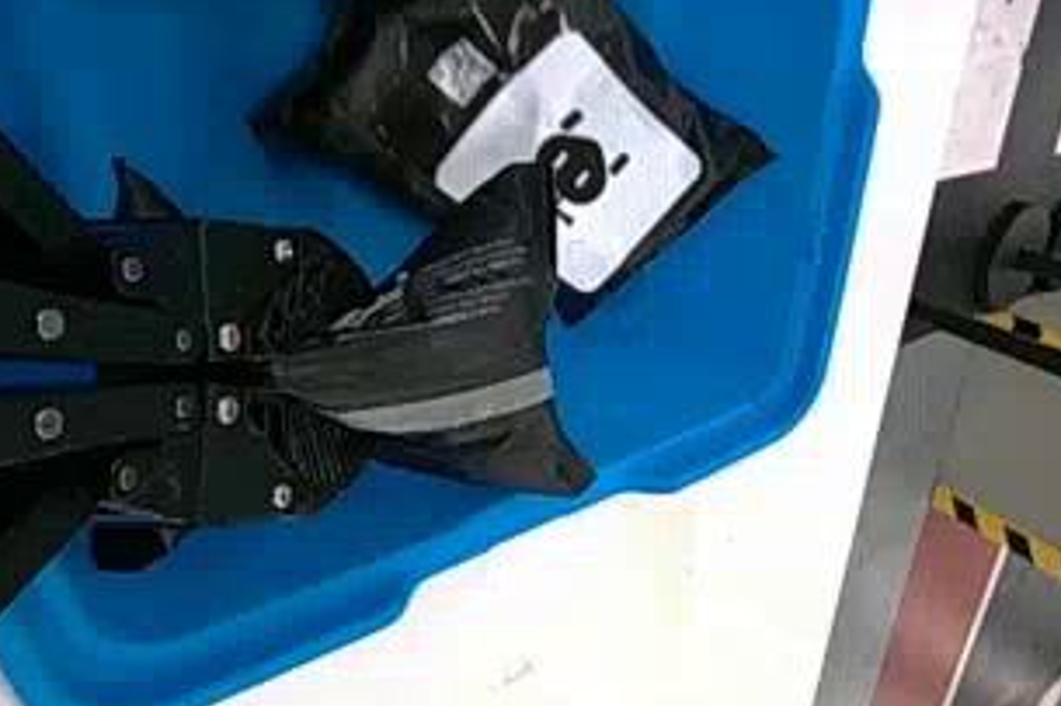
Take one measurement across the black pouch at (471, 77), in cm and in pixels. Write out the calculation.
True size ≈ 11.9 cm
Opposite edges: (345, 1), (699, 216)
Size in pixels = sqrt((699 - 345)^2 + (216 - 1)^2) = 414 px
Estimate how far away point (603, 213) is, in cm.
23.1
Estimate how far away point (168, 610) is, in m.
0.164
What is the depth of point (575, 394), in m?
0.252
